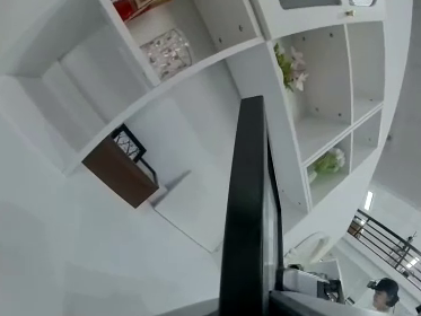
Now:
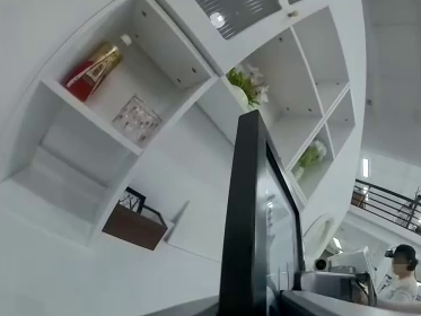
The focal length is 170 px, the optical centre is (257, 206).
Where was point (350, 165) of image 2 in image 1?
[360, 187]
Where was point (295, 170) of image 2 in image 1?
[309, 172]
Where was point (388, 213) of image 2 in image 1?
[381, 250]
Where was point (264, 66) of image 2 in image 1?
[308, 55]
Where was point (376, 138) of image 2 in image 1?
[388, 174]
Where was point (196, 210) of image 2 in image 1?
[195, 183]
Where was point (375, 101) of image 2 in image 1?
[395, 138]
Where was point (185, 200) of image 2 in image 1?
[187, 168]
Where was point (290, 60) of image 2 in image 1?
[334, 58]
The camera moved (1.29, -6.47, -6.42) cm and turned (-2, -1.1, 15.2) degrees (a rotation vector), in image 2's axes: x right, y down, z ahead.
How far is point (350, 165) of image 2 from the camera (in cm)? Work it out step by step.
Same point in image 1: (360, 187)
Lens distortion: too large to triangulate
Estimated depth ≈ 174.8 cm
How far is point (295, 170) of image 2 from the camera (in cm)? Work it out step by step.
Same point in image 1: (309, 172)
Lens distortion: small
Without the rotation = (309, 172) rotated by (2, 1.1, -15.2) degrees = (301, 153)
Disparity in y = 153 - 170 = -17 px
Pixels from centre = 153 - 206 = -53 px
Depth = (focal length × move down - pixels from centre × move ahead) / disparity = (170 × (-6.47) - (-53) × (-6.42)) / (-17) = (-1099.9 - 340.26) / (-17) = -1440.16 / (-17) = 84.7 cm
